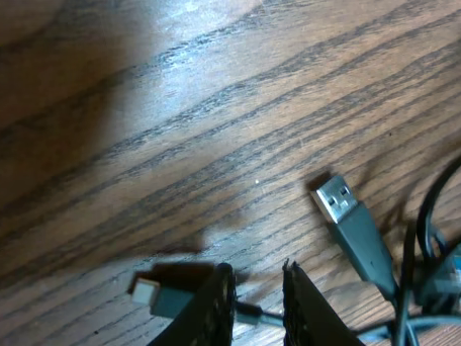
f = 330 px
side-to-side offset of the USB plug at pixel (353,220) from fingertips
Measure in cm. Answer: 3.1 cm to the right.
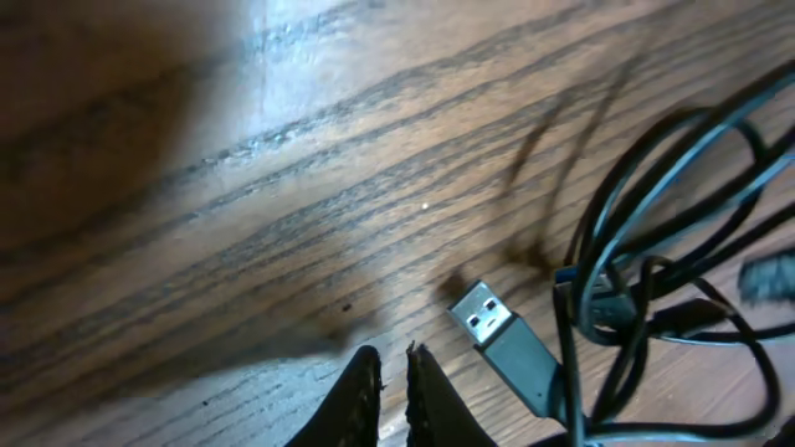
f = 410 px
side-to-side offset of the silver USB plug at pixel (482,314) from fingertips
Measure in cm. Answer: 2.4 cm to the right.
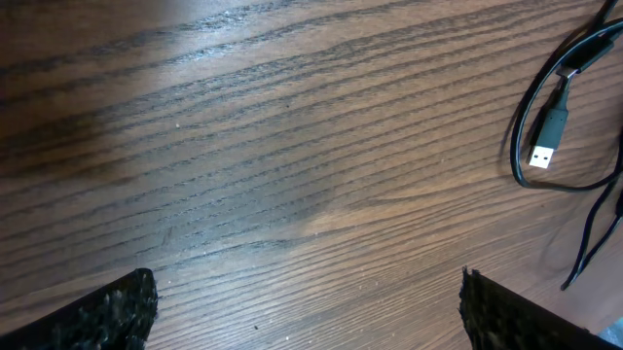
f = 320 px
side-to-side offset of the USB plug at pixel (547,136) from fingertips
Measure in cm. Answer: 15.1 cm to the right.
